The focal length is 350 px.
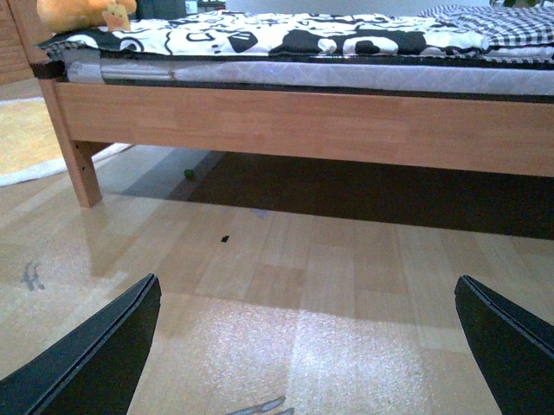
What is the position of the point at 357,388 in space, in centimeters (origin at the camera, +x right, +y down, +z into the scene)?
(14.3, 31.6, 61.1)

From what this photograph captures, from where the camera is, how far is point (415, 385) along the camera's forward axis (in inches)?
24.49

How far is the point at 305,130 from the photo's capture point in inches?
35.14

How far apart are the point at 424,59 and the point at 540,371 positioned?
0.87m

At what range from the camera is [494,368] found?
0.09 meters

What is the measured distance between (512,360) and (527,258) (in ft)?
3.47

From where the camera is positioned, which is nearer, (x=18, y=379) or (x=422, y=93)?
(x=18, y=379)

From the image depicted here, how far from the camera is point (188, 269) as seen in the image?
0.91m

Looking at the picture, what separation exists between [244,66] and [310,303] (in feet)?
1.98

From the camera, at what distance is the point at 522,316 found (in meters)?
0.08

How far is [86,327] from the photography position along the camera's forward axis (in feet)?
0.25

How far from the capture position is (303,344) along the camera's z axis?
70.7 centimetres

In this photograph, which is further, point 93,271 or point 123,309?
point 93,271

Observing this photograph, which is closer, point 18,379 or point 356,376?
point 18,379

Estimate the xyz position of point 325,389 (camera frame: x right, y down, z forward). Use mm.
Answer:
(85, 317, 609)

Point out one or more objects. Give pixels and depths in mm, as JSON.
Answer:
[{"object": "pale wood floor", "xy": [329, 286], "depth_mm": 855}]

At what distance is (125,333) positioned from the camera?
0.08 m

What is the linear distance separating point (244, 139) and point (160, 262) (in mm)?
399
